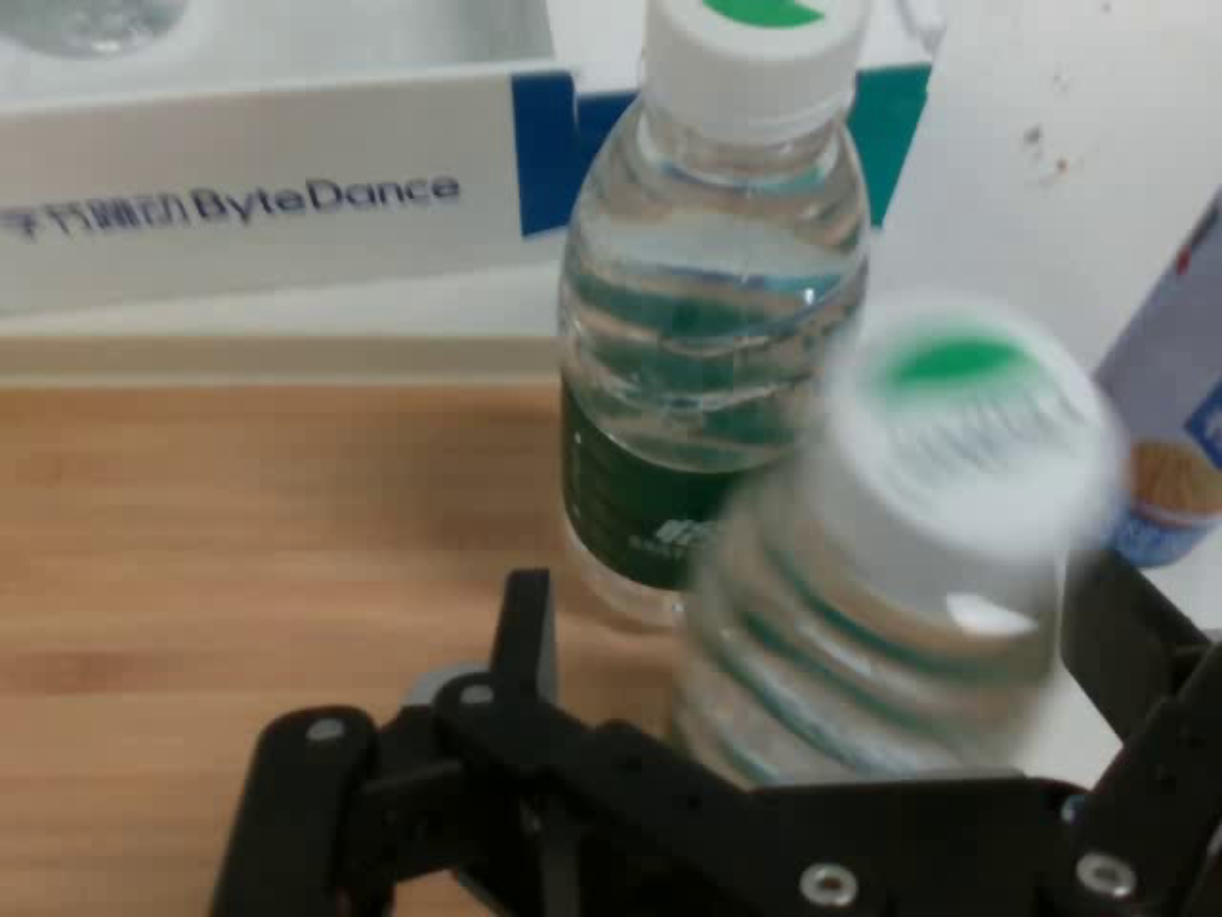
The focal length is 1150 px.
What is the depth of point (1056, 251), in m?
0.399
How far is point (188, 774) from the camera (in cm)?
29.8
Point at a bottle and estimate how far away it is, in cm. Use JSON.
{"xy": [715, 276], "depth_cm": 20.0}
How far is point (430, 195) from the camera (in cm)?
34.5
